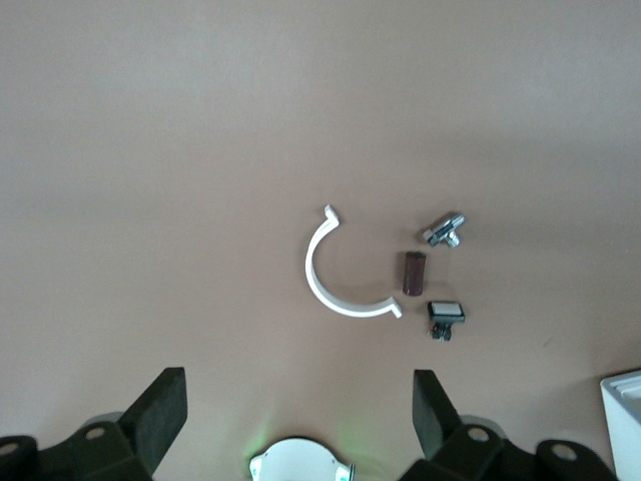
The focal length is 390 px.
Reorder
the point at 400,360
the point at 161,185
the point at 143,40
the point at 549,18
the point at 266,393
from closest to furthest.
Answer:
the point at 549,18 < the point at 143,40 < the point at 161,185 < the point at 400,360 < the point at 266,393

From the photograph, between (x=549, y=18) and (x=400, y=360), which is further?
(x=400, y=360)

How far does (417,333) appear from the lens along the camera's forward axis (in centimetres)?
62.0

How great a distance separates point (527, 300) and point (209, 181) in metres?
0.51

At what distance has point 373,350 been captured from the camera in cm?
63.7

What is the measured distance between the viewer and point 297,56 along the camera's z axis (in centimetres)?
49.4

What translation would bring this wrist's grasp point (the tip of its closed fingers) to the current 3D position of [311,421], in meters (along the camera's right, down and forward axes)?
(-0.011, 0.256, 0.533)

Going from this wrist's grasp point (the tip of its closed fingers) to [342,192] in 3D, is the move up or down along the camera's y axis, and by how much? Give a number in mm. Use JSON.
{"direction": "up", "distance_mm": 136}

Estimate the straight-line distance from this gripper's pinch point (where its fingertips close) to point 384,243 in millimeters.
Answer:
425

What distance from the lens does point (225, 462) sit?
74.7 cm

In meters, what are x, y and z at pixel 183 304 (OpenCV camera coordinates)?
(-0.228, 0.097, 0.631)

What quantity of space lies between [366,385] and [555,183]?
16.81 inches

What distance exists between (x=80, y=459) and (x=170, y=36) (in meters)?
0.53

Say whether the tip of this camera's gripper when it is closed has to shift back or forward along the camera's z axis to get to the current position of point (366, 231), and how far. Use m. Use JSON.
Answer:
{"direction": "forward", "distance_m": 0.404}

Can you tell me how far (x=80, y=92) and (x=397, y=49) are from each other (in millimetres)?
428

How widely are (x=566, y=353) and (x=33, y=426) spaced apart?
0.98m

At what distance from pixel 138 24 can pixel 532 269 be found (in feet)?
2.09

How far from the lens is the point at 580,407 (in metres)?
0.65

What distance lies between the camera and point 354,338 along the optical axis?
0.63 meters

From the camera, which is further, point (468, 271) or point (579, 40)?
point (468, 271)

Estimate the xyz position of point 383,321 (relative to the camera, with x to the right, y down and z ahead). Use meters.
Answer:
(0.094, 0.121, 0.617)

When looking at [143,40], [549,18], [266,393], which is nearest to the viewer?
[549,18]

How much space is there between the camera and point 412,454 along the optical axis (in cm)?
70.9

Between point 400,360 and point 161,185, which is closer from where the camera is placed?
point 161,185

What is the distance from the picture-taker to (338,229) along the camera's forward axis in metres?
0.57

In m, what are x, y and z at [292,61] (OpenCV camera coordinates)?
(-0.039, -0.235, 0.496)

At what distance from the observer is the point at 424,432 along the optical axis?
13.2 centimetres
